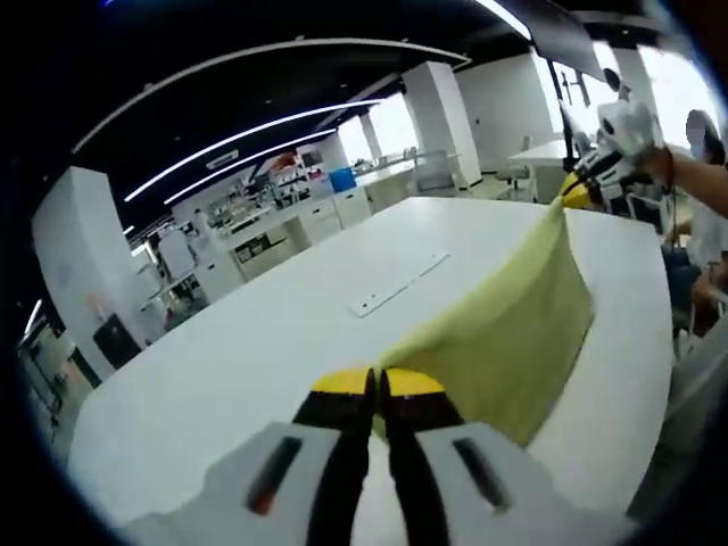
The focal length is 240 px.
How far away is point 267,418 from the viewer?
0.311 m

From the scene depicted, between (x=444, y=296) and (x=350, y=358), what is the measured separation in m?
0.221

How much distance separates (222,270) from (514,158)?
306.1 centimetres

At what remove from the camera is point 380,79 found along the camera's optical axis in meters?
4.104

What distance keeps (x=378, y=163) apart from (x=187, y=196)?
536.7 cm

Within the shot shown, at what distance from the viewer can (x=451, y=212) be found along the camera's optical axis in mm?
903

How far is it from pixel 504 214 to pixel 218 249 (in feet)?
7.502

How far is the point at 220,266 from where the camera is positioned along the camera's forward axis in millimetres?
1917

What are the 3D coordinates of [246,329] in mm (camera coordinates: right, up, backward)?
(-361, -173, -588)

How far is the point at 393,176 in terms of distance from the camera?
295.2cm

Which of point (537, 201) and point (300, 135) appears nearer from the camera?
point (537, 201)

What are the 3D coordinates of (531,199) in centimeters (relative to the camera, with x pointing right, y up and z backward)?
(184.2, 79.9, -229.5)

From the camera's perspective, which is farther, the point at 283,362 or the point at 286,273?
the point at 286,273

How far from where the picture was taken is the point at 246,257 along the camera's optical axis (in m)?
4.436

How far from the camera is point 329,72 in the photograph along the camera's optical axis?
10.317 feet

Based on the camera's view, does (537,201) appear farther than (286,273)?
Yes

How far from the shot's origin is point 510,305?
0.141m
